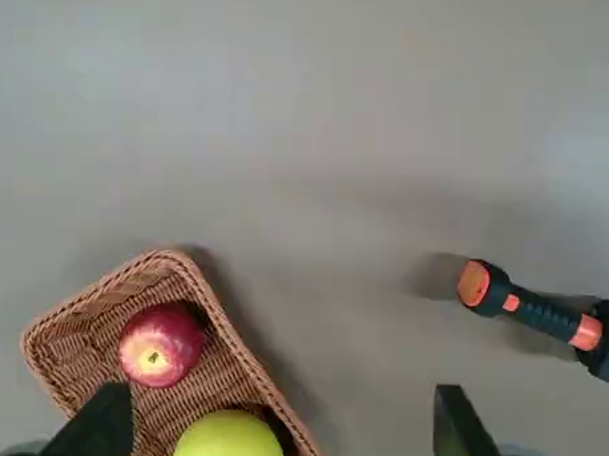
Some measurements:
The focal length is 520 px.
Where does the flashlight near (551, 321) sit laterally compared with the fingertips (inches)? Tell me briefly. Something like 9.0 inches to the right.
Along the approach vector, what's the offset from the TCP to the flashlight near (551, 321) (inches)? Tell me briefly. Something like 12.9 inches.
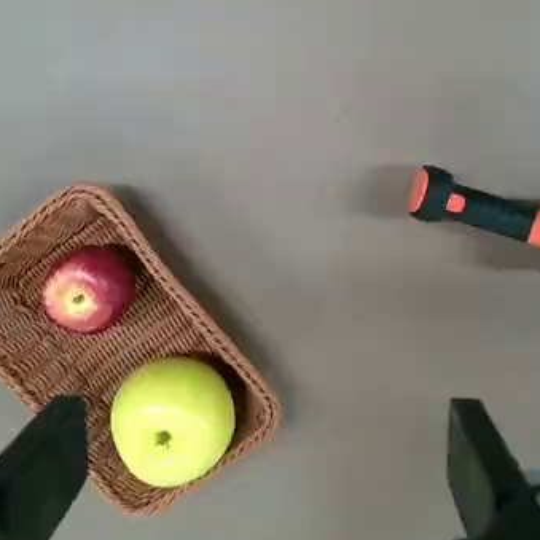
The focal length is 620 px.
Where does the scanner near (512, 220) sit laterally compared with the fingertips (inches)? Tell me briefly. Something like 7.1 inches to the right.
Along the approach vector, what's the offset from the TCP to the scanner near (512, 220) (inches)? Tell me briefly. Something like 14.9 inches.
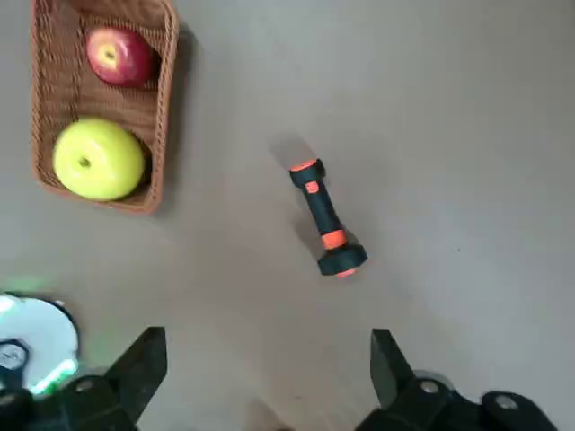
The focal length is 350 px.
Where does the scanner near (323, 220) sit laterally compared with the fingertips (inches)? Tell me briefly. Something like 2.0 inches to the right.
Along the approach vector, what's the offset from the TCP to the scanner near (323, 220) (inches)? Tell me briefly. Something like 13.3 inches.
